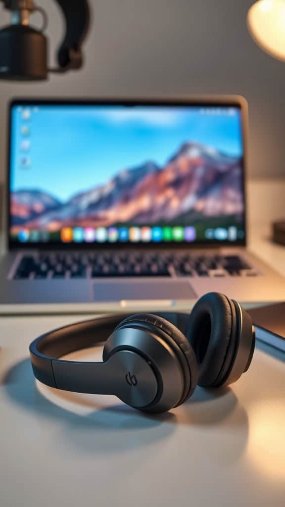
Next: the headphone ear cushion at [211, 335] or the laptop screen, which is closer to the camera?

headphone ear cushion

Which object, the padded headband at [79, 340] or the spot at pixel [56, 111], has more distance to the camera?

spot at pixel [56, 111]

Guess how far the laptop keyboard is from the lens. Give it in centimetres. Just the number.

107.4

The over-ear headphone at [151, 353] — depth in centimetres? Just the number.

67.6

